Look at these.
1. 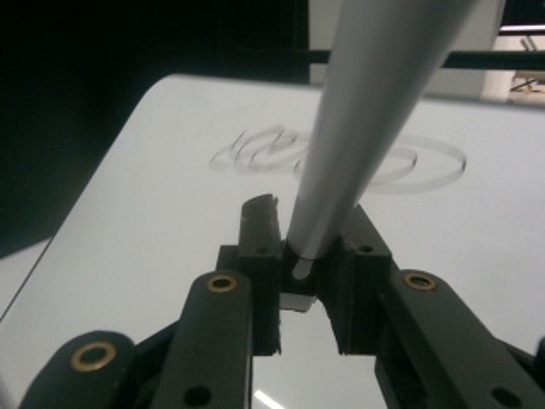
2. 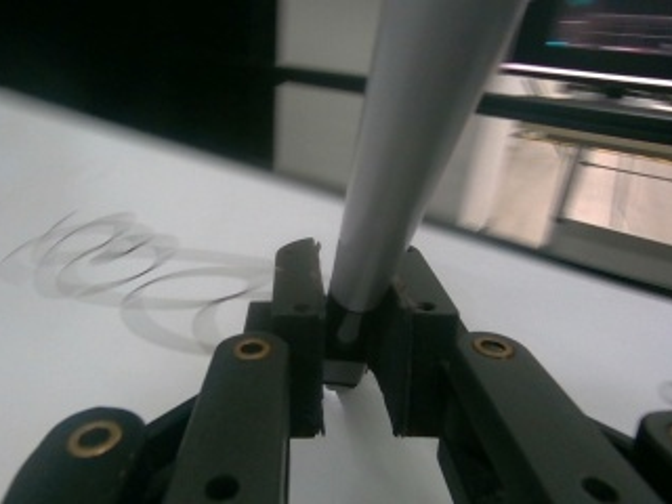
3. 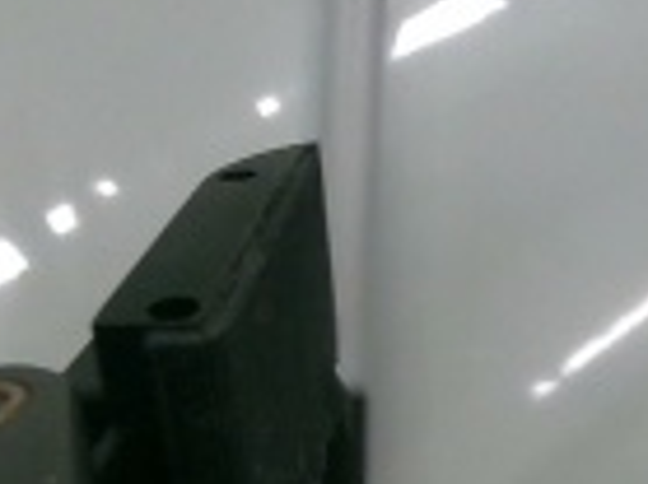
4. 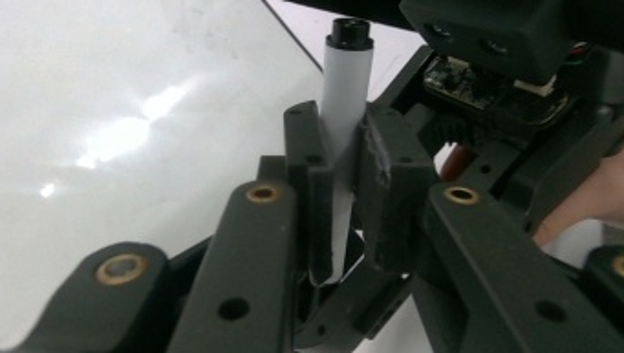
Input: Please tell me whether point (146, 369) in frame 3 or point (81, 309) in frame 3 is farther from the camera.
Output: Point (81, 309) in frame 3, by depth.
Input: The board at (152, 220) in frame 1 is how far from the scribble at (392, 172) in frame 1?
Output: My estimate is 172 millimetres.
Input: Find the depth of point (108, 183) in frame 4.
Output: 196 millimetres.
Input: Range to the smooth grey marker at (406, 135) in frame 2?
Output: The depth is 55 millimetres.
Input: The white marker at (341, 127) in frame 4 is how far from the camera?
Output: That's 105 millimetres.
